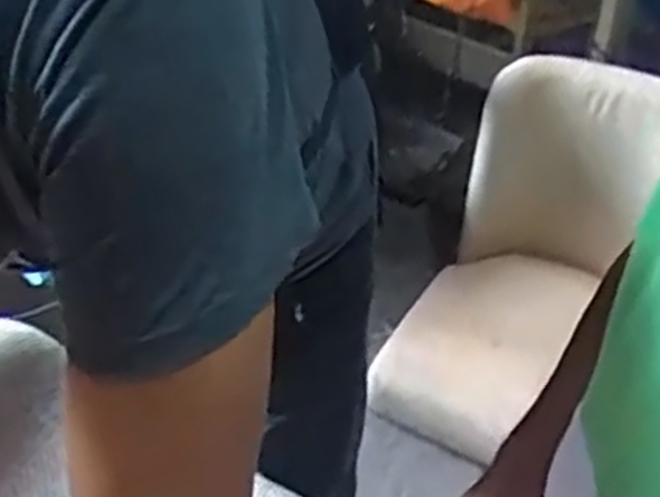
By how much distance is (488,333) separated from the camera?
5.381 ft

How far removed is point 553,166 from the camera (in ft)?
5.493

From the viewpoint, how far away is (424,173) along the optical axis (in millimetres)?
2182

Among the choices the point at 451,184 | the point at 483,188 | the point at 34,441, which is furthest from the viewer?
the point at 451,184

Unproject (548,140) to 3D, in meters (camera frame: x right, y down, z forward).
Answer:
(0.416, -0.205, 1.654)

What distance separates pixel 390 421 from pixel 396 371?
122 millimetres

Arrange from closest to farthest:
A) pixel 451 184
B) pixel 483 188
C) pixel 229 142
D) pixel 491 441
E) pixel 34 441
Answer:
pixel 229 142
pixel 34 441
pixel 491 441
pixel 483 188
pixel 451 184

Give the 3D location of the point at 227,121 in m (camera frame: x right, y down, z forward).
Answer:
(-0.038, -0.047, 0.327)

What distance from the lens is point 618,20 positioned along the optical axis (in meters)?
1.973

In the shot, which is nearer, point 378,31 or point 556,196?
point 556,196

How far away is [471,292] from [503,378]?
0.190m

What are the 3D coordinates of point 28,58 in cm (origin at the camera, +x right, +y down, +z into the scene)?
(-10.3, -6.5, 30.0)

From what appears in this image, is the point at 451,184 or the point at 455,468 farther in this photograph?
the point at 451,184

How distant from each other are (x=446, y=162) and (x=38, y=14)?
194.4cm

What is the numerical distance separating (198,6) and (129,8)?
25 mm

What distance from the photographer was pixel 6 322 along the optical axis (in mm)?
886

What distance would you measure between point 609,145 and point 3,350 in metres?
1.208

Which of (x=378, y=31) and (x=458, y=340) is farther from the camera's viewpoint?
(x=378, y=31)

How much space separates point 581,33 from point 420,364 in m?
1.126

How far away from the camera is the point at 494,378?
158.4cm

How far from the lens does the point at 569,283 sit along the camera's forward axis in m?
1.702

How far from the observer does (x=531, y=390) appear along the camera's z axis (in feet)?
5.114

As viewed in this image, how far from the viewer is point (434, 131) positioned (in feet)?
7.185
